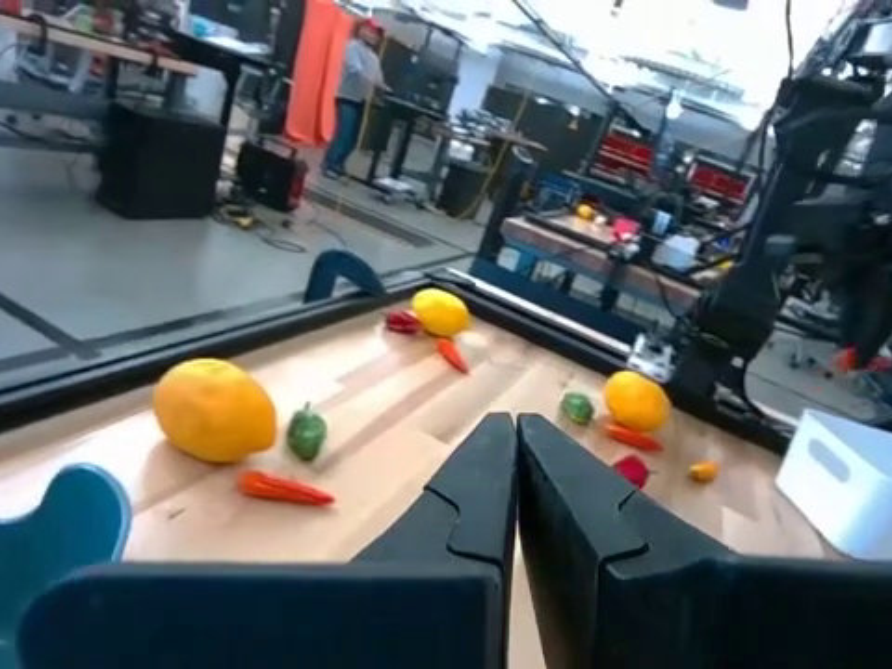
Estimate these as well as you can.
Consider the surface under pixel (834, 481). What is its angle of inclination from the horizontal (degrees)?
86
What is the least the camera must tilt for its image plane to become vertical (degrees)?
21
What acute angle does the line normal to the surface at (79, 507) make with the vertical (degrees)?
73
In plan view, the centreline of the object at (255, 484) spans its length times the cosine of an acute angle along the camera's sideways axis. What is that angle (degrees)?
4
